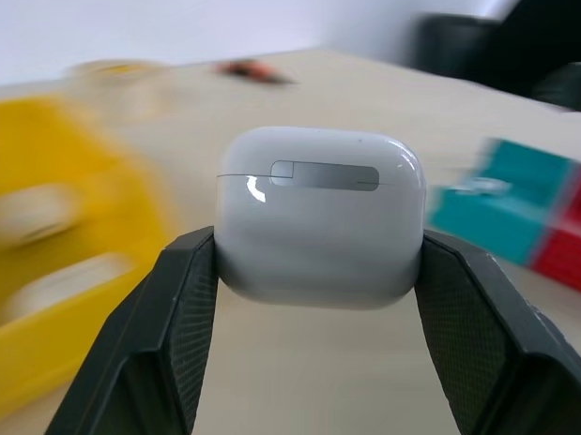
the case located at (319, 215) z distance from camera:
86 mm
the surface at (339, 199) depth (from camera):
86 mm
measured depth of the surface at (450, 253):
80 mm
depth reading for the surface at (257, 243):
87 mm
